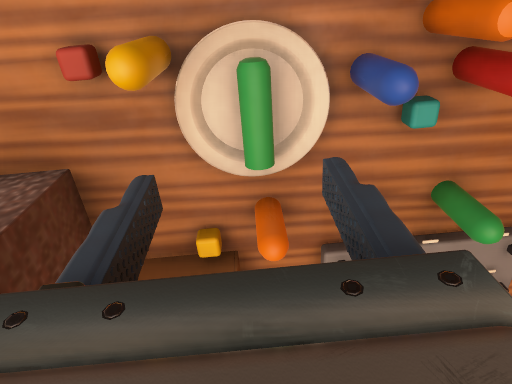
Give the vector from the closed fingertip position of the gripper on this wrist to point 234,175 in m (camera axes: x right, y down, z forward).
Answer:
(-0.015, -0.014, 0.190)

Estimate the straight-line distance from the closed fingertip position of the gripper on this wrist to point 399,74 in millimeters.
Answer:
151

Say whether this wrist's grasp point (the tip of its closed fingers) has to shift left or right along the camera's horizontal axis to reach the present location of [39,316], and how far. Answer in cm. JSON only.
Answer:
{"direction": "left", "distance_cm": 3.8}

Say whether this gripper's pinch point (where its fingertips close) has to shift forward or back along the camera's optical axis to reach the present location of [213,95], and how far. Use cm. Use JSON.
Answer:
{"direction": "forward", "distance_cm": 14.4}

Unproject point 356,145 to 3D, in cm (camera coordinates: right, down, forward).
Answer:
(10.4, -4.8, 34.3)

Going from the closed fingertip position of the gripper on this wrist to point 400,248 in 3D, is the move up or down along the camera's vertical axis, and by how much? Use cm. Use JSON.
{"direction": "down", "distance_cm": 2.0}

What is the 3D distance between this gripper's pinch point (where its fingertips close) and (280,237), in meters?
0.15

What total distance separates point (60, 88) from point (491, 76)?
36.6cm

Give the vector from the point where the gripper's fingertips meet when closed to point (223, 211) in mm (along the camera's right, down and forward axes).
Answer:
(-29, 26, 211)

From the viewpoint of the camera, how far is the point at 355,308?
0.215 ft

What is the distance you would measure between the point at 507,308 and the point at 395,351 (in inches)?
0.99

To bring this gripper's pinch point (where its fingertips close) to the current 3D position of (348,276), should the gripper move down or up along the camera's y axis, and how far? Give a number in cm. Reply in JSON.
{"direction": "down", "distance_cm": 2.2}

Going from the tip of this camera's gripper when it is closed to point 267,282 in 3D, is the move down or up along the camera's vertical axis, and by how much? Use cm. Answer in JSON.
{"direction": "down", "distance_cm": 2.4}

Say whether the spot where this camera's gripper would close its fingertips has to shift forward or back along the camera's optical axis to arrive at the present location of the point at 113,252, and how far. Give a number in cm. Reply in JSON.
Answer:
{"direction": "back", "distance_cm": 5.5}

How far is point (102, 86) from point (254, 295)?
0.973 ft

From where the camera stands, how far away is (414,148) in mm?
348

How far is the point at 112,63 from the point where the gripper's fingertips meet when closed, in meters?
0.12

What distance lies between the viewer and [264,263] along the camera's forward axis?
1.358 feet

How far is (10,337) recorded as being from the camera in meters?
0.07

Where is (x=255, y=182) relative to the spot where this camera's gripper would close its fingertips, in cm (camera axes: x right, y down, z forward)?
(0.7, -0.6, 19.5)
